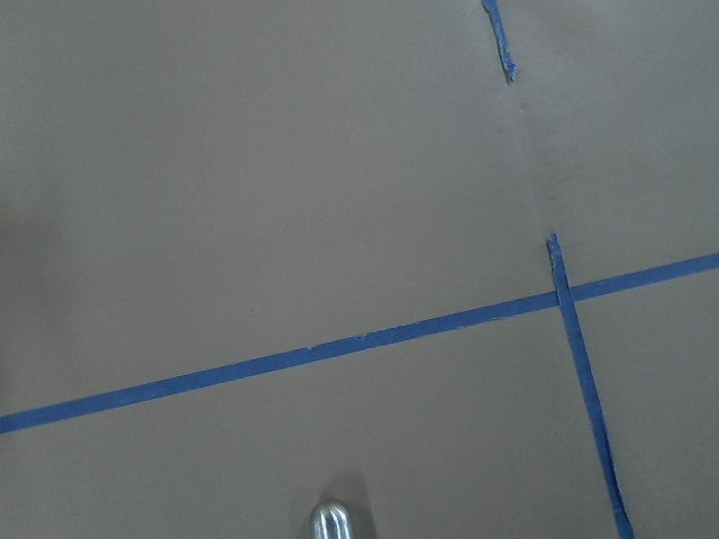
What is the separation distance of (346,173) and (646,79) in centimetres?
21.9

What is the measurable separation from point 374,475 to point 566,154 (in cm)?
24.2

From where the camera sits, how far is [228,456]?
0.31 m

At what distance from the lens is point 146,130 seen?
1.081 ft

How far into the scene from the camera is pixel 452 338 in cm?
32.9

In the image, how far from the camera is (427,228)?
0.34m

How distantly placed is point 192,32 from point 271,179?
0.11 metres

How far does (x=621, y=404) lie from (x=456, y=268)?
0.14 meters

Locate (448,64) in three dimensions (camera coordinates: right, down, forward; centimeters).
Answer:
(5.9, -14.0, 35.0)

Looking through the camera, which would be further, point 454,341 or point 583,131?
point 583,131

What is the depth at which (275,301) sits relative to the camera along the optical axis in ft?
1.06

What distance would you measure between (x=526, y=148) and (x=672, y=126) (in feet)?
0.35

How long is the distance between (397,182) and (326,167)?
47 millimetres

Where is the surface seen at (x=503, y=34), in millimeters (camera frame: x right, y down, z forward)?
(98, -162, 355)

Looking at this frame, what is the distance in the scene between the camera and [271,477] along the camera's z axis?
31.1cm

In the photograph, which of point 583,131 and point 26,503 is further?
point 583,131

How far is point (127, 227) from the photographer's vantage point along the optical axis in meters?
0.32

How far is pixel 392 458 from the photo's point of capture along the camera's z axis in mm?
318

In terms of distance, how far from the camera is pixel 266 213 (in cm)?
32.9

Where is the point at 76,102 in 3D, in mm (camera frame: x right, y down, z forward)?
(-178, -107, 328)

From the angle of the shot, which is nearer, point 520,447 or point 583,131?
point 520,447
